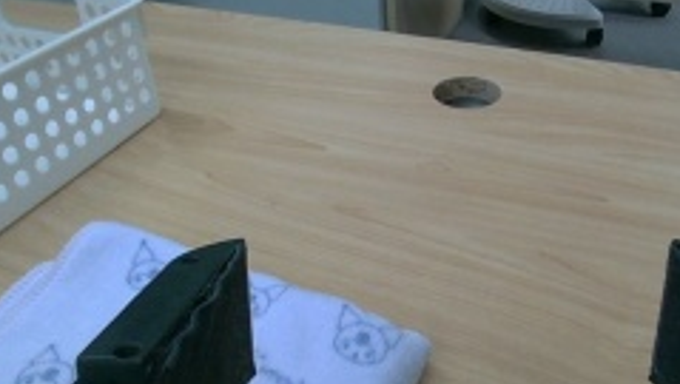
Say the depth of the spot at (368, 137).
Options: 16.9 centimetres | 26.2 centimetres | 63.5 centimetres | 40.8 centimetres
40.8 centimetres
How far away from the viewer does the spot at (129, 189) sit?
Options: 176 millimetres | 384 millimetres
384 millimetres
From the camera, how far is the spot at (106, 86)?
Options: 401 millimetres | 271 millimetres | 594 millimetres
401 millimetres
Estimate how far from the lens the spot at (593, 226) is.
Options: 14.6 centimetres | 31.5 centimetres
31.5 centimetres
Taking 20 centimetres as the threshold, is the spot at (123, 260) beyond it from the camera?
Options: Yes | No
Yes
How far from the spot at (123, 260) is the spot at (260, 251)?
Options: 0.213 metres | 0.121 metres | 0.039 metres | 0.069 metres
0.069 metres
